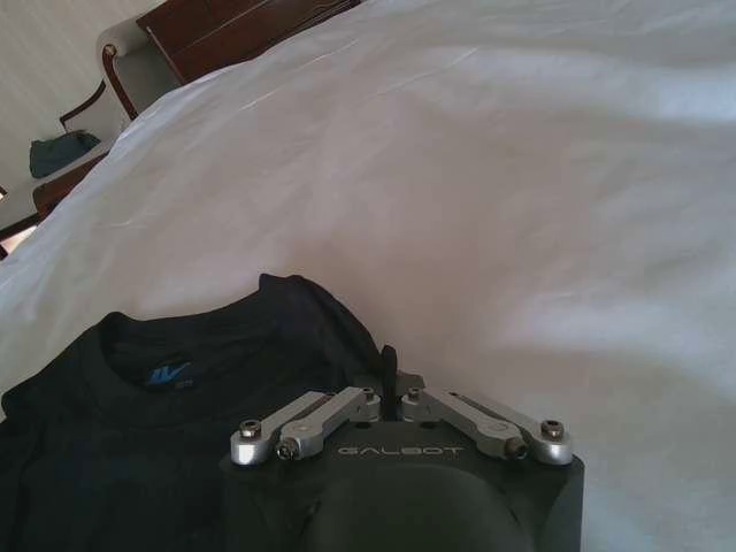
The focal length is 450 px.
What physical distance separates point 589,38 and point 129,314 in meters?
0.450

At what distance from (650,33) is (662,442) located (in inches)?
12.68

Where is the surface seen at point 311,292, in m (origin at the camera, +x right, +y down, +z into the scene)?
(-0.032, 0.008, 0.276)

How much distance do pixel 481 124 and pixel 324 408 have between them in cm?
27.9

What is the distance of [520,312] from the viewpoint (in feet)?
0.707

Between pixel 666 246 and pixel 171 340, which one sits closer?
pixel 666 246

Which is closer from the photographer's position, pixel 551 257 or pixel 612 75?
pixel 551 257

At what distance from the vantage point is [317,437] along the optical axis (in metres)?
0.127

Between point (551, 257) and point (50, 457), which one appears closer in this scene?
point (551, 257)

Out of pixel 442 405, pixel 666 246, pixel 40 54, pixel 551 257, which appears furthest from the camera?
pixel 40 54

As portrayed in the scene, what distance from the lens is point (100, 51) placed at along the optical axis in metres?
2.296

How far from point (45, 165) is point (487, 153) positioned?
3.599 m

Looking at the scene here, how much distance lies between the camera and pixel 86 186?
867mm

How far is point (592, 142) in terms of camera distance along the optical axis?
0.910 ft

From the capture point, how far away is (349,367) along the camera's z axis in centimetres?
23.5

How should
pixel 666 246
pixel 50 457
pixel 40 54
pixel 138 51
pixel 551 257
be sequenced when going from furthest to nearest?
pixel 40 54
pixel 138 51
pixel 50 457
pixel 551 257
pixel 666 246

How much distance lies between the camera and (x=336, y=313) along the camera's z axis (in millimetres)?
258

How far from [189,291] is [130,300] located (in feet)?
0.243

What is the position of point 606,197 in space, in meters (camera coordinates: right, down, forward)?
(0.130, -0.044, 0.240)

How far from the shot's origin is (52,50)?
2986 mm

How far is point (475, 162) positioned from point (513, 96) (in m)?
0.087

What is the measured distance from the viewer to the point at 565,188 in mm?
259

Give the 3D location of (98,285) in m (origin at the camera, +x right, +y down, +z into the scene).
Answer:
(-0.268, 0.006, 0.454)
